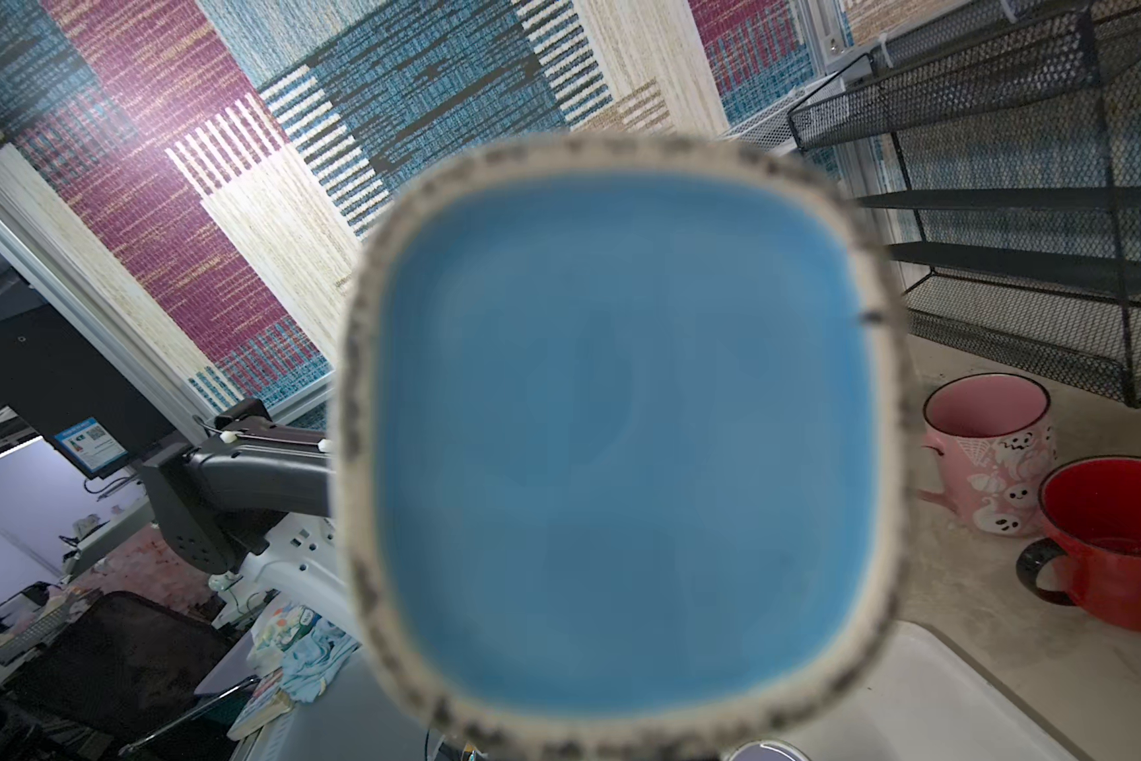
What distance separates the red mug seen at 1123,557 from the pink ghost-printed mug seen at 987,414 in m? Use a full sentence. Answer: The Euclidean distance from the red mug seen at 1123,557 to the pink ghost-printed mug seen at 987,414 measures 0.16 m.
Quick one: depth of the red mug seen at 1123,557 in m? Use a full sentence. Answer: From the look of it, the red mug seen at 1123,557 is 0.29 m from the camera.
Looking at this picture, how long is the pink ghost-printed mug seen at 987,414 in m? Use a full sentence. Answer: The span of the pink ghost-printed mug seen at 987,414 along its longest direction is 0.14 m.
